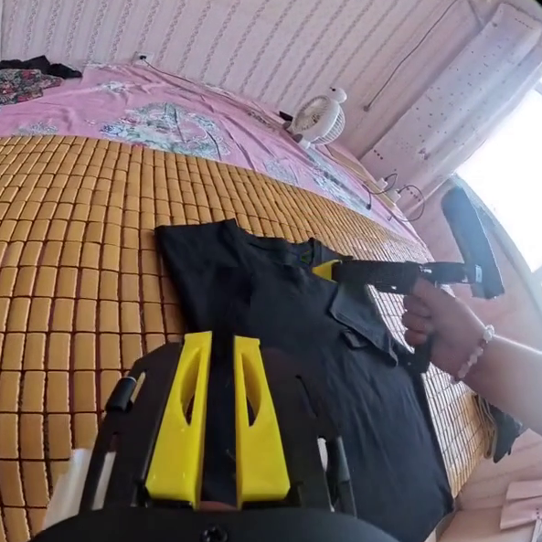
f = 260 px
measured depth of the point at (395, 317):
54.3 centimeters.
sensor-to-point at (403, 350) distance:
45.8 centimeters.
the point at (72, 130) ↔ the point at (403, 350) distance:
80.1 centimeters.
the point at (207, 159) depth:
55.0 centimeters.
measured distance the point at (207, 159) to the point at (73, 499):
60.8 centimeters.
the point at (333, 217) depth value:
68.7 centimeters.
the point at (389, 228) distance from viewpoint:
98.8 centimeters.
